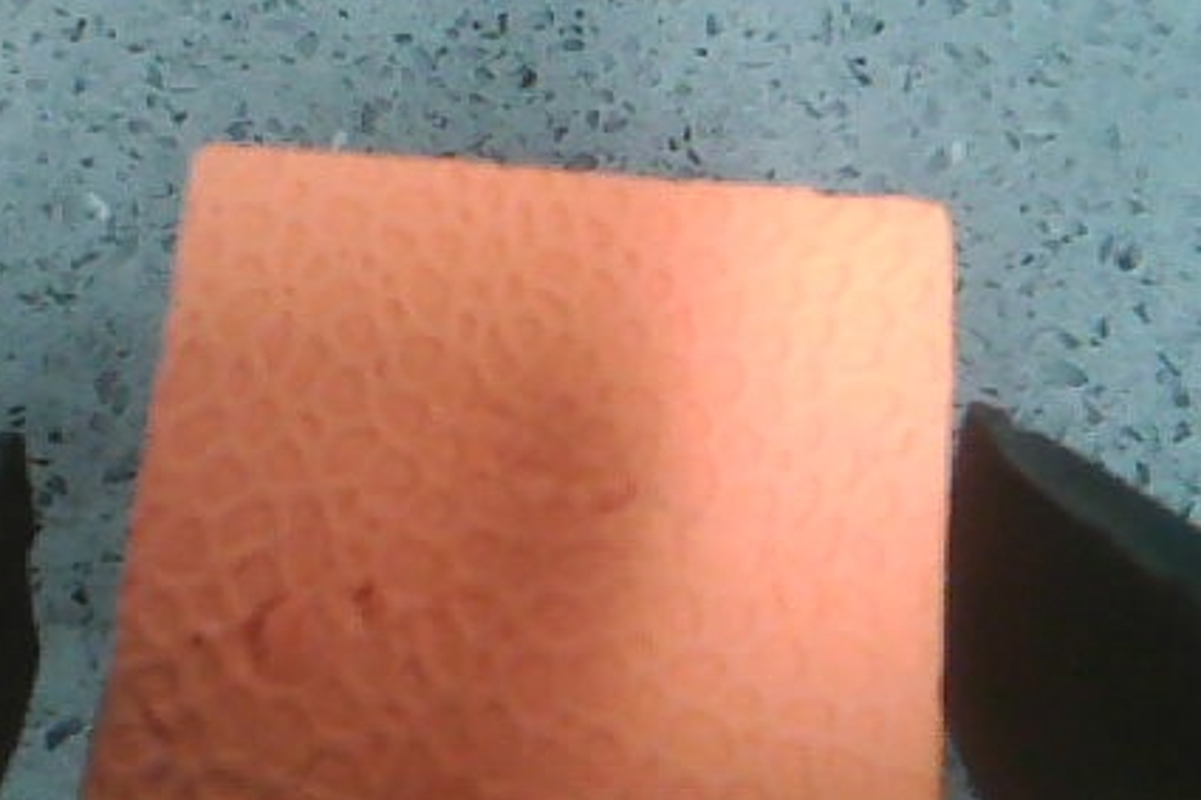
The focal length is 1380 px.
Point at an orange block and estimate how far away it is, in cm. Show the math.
Position in the image: (529, 600)
Opposite edges: (131, 546), (941, 570)
Size in the image = √((941 - 131)² + (570 - 546)²) = 810 px
Actual size ≈ 5.8 cm
Distance from the camera = focal length · actual size / size in the image = 1380 · 5.8 / 810 = 9.9 cm
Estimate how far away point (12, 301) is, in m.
0.174
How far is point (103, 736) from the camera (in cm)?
9.8
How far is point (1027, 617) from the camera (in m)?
0.093
